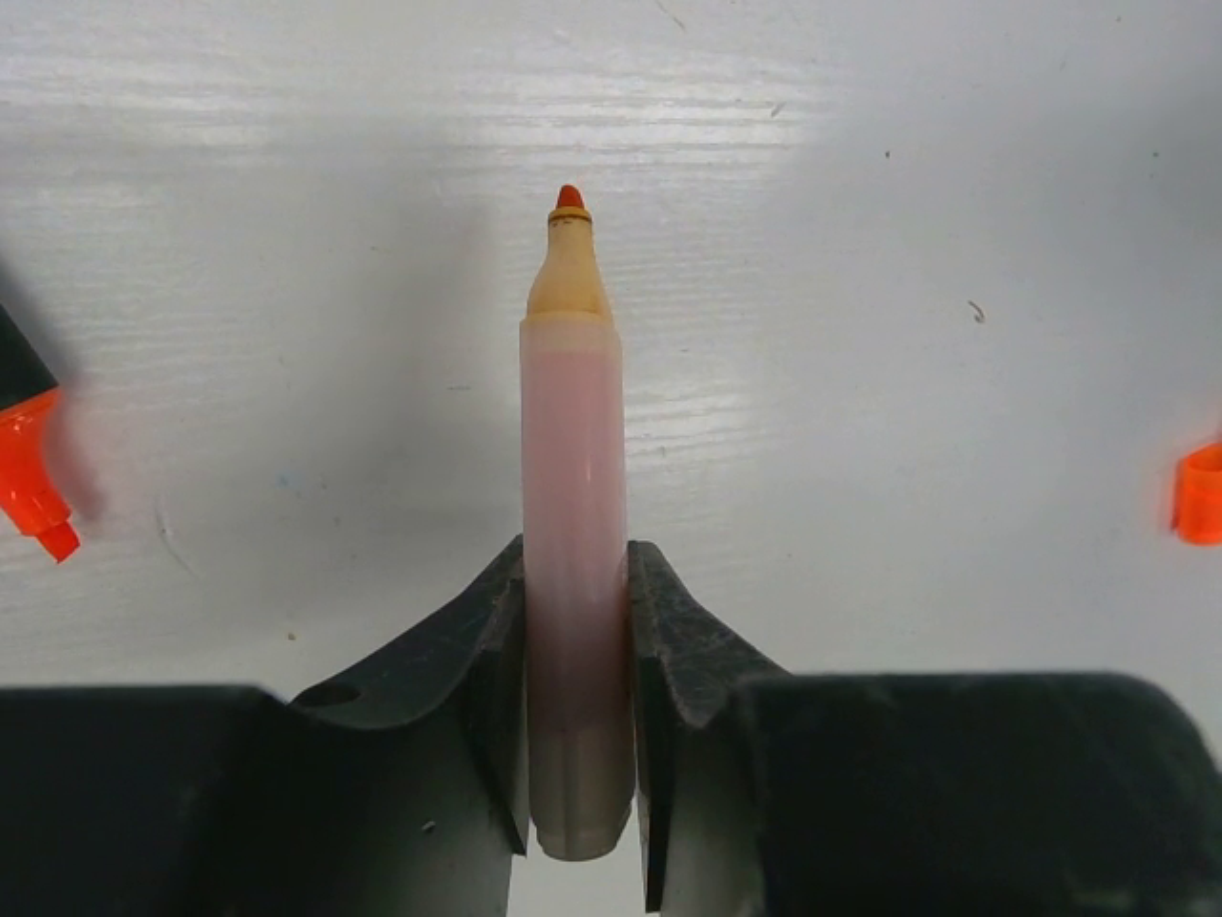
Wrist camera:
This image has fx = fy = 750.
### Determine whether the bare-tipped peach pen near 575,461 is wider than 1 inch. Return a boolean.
false

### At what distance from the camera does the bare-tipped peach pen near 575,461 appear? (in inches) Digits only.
4.3

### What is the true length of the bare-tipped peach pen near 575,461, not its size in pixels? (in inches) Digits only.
4.1

